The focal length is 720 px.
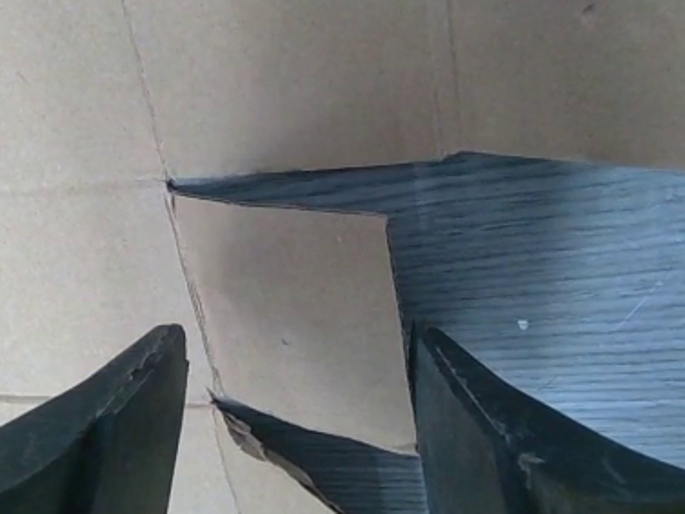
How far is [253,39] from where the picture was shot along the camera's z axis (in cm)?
13.8

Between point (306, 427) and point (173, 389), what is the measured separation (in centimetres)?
5.1

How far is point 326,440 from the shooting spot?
17.6 cm

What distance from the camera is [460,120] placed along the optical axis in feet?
0.441

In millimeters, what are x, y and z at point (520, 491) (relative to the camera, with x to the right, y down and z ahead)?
(18, 23, 72)

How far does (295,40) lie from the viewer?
5.37 inches

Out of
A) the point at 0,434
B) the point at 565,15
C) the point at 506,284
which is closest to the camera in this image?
the point at 0,434

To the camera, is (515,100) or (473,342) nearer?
(515,100)

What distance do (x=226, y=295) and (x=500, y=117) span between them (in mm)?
73

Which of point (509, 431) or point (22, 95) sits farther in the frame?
point (22, 95)

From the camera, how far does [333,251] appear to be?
15.2 centimetres

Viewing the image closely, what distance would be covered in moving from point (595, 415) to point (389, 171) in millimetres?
67

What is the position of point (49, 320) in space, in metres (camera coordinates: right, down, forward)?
(-0.077, 0.017, 0.184)

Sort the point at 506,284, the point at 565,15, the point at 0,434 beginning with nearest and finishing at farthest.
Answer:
the point at 0,434 → the point at 565,15 → the point at 506,284

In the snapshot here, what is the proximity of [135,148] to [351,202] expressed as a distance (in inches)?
1.97

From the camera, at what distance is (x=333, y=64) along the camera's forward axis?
0.136 m

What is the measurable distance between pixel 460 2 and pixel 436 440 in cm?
7.5

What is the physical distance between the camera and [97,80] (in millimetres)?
151

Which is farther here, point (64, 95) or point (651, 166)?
point (64, 95)

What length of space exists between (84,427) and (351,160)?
0.251ft

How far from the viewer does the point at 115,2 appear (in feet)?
0.467

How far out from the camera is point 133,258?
0.168 meters

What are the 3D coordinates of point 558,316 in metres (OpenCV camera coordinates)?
(0.043, 0.012, 0.146)
